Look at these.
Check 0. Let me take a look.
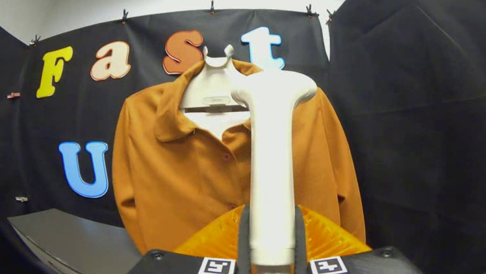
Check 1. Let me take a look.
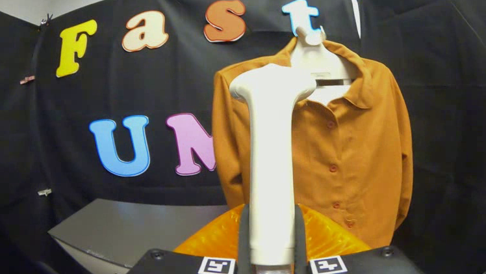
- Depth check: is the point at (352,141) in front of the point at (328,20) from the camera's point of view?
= yes
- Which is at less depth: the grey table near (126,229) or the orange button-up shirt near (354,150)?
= orange button-up shirt
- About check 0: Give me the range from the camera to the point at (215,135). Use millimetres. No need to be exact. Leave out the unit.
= 328
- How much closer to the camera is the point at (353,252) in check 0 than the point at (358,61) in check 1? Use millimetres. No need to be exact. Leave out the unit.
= 279
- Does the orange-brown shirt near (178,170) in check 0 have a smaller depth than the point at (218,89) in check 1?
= yes
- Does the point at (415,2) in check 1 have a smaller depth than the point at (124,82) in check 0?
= yes
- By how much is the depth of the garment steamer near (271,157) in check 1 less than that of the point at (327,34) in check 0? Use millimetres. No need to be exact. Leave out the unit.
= 895
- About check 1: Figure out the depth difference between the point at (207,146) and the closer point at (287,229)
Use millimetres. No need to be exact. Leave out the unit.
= 816
